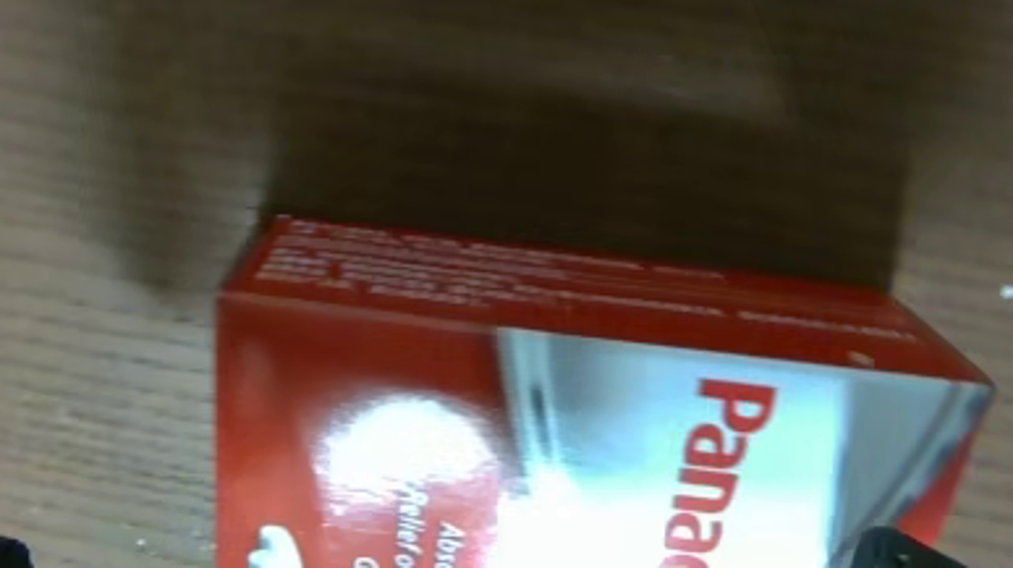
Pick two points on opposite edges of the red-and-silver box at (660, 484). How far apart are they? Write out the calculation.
Actual size ≈ 8.3 cm
Edges: (217, 481), (952, 487)
Size in the image = √((952 − 217)² + (487 − 481)²) = 735 px
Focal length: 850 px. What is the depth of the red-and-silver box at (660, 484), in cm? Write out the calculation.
Depth = focal length × actual size ÷ size in the image = 850 × 8.3 ÷ 735 = 9.6 cm
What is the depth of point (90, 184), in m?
0.12
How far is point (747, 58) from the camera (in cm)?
10.7
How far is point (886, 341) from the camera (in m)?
0.10
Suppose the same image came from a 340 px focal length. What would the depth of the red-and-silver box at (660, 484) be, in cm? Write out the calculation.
Depth = focal length × actual size ÷ size in the image = 340 × 8.3 ÷ 735 = 3.8 cm
